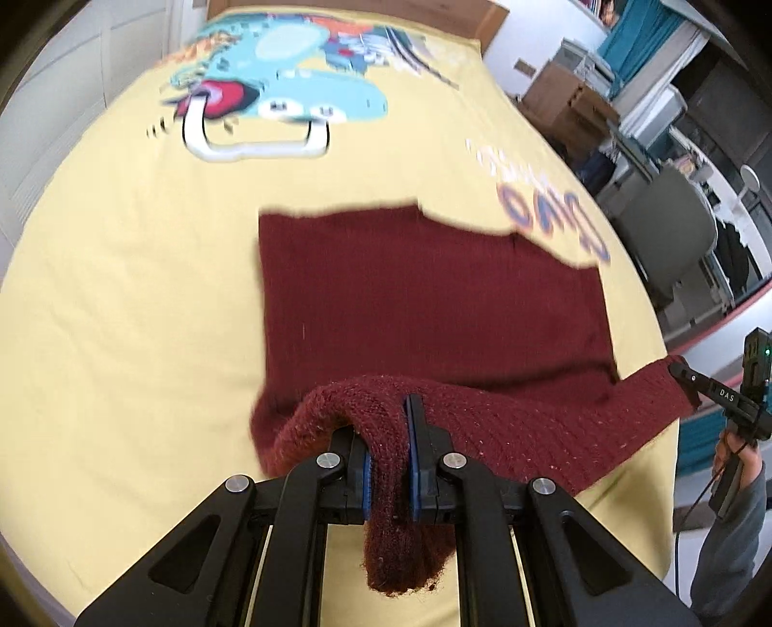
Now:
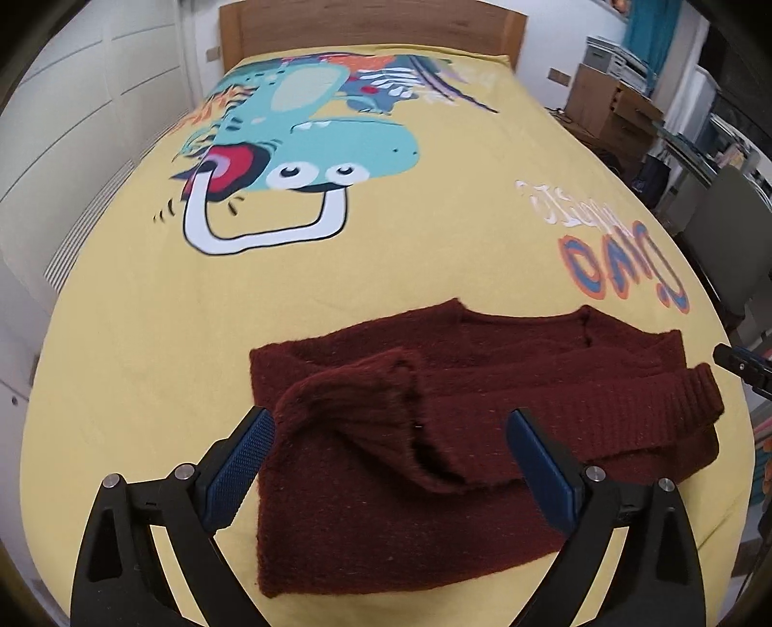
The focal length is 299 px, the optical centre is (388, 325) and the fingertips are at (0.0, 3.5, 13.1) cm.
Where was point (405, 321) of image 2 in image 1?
[376, 211]
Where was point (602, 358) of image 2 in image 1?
[526, 265]
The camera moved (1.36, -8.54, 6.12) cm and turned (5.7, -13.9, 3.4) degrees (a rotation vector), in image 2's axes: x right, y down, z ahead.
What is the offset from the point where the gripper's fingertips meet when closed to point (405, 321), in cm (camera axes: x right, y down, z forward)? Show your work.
In image 1: (376, 211)
Lens distortion: too large to triangulate
Depth by eye ~ 25.7 cm
Right of the camera = (x - centre x) * depth / focal length = (405 - 388) * 25.7 / 299 = 1.5 cm
Down from the camera = (y - centre y) * depth / focal length = (321 - 325) * 25.7 / 299 = -0.3 cm
From the fingertips = (right, down, depth) - fingertips = (1.5, -0.3, 25.7) - (0.0, 3.5, 13.1) = (1.5, -3.8, 12.6) cm
If I closed now, would that point be between the fingertips? no
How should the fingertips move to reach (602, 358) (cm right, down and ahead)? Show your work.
In image 1: (526, 265)
Lens distortion: too large to triangulate
Depth by eye ~ 24.6 cm
Right of the camera ~ 21.7 cm
Down from the camera ~ 3.3 cm
From the fingertips = (right, down, depth) - fingertips = (21.7, 3.3, 24.6) - (0.0, 3.5, 13.1) = (21.7, -0.2, 11.5) cm
If I closed now, would that point be between the fingertips? no
